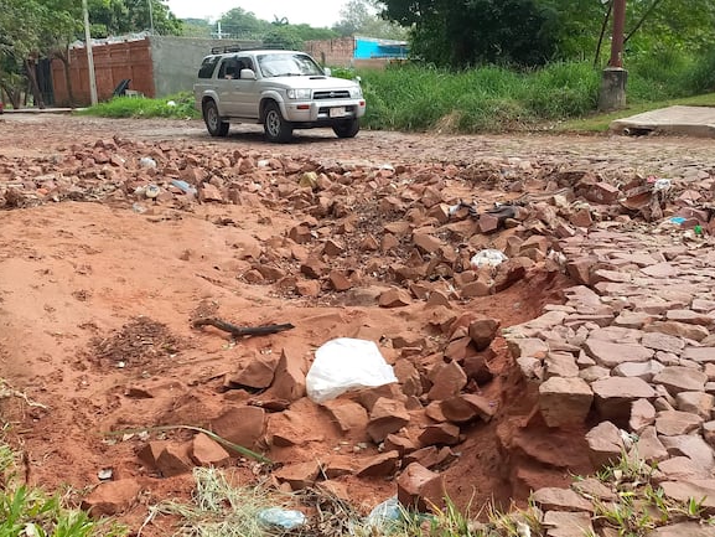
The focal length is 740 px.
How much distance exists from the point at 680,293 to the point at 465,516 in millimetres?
1750

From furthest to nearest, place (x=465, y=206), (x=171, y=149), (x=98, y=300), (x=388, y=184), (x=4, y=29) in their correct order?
(x=4, y=29)
(x=171, y=149)
(x=388, y=184)
(x=465, y=206)
(x=98, y=300)

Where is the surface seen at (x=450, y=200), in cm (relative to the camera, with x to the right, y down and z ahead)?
(84, -61, 663)

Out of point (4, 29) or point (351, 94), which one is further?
point (4, 29)

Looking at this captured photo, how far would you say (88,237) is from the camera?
5.81 metres

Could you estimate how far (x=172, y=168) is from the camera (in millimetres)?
8536

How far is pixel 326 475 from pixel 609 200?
155 inches

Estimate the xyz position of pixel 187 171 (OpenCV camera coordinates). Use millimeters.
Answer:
(-1829, -1044, 8085)

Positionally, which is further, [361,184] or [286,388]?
[361,184]

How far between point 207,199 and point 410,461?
493 centimetres

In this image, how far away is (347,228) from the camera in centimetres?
666

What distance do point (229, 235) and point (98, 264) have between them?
1302 millimetres

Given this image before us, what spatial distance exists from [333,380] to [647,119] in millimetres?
10178

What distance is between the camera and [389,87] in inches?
658

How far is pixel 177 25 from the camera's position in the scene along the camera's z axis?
4761 centimetres

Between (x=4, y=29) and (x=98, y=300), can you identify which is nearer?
(x=98, y=300)

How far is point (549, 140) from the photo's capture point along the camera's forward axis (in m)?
11.5

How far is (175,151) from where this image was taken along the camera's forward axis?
10298 millimetres

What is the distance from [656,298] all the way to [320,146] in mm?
9298

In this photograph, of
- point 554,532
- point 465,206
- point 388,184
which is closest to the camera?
point 554,532

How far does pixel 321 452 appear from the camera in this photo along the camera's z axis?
306 centimetres

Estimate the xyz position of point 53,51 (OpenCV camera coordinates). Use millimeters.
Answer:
(-15148, -10839, 37741)

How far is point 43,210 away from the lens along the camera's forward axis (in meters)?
6.32
